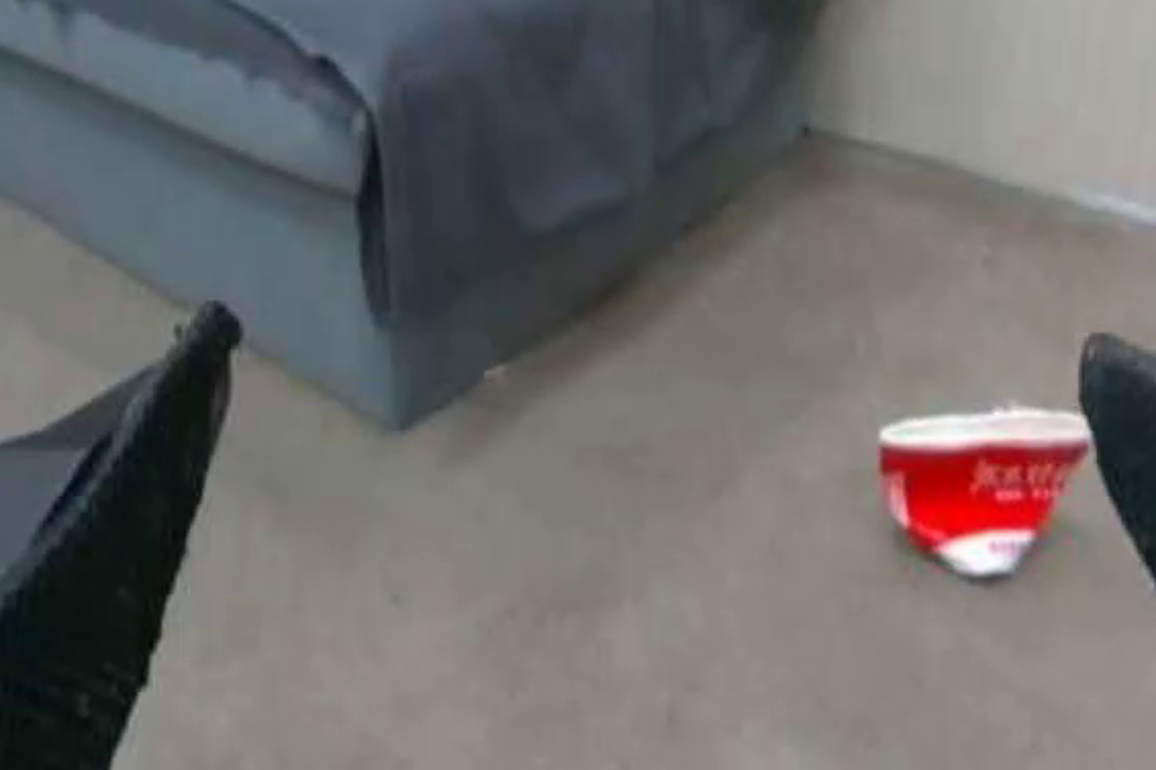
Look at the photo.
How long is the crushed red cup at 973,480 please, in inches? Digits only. 5.0
